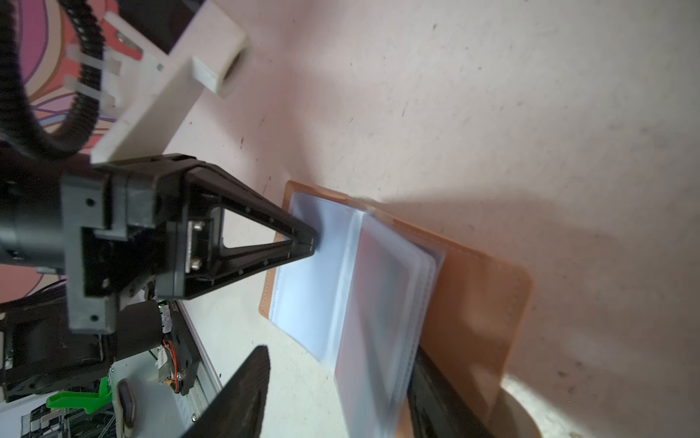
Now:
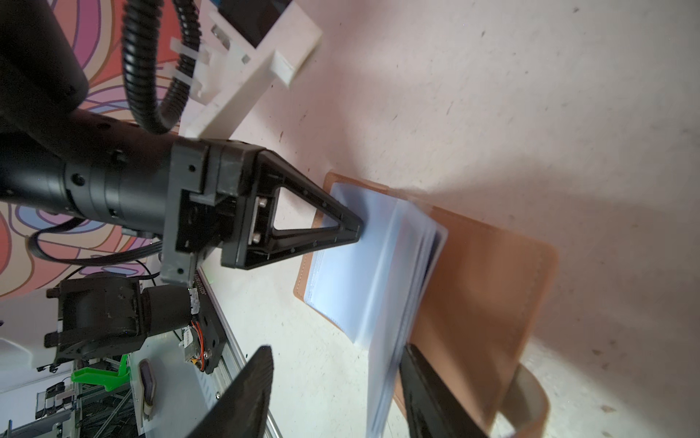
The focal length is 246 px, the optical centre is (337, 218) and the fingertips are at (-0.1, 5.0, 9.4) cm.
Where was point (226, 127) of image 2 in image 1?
[152, 143]
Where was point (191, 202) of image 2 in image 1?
[98, 239]
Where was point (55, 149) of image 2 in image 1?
out of view
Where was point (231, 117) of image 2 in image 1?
[155, 132]
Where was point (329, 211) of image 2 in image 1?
[278, 226]
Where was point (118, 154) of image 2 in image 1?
[10, 186]
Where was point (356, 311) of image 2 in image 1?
[320, 330]
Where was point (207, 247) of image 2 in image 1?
[135, 282]
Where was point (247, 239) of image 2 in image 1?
[184, 268]
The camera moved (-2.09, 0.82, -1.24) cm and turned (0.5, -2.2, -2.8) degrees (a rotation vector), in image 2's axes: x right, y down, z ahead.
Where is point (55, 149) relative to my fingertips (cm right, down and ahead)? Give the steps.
Same point in image 1: out of view, so can't triangulate
Estimated depth: about 11.8 cm
Right of the camera = (x - centre x) * depth / focal length = (55 - 337) * 11.8 / 246 = -13.5 cm
Down from the camera = (y - centre y) * depth / focal length = (149 - 218) * 11.8 / 246 = -3.3 cm
Offset = (right, down, depth) - fingertips = (-13.5, -3.3, 11.8) - (-0.1, 5.0, 9.4) = (-13.4, -8.3, 2.4) cm
Between the fingers? no
